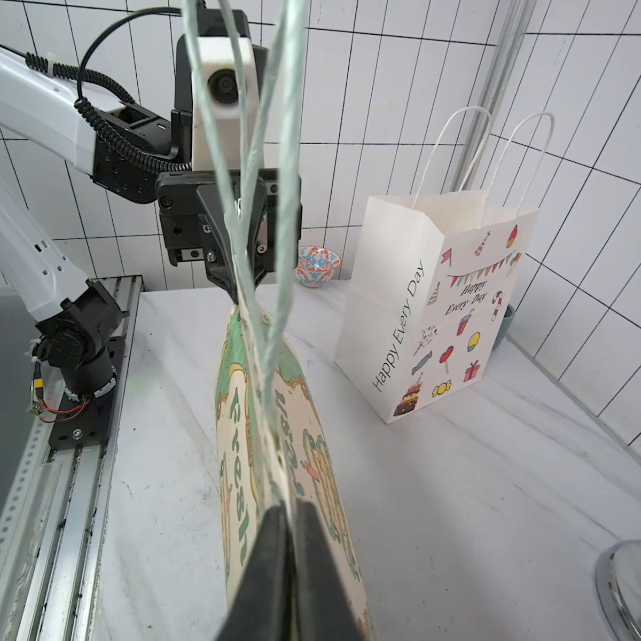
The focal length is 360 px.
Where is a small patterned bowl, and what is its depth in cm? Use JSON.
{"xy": [318, 261], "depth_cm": 78.6}
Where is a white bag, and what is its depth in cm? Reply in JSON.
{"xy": [438, 255], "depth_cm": 37.7}
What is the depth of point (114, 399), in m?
0.507
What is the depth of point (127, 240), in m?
0.725
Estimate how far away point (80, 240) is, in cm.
70.3
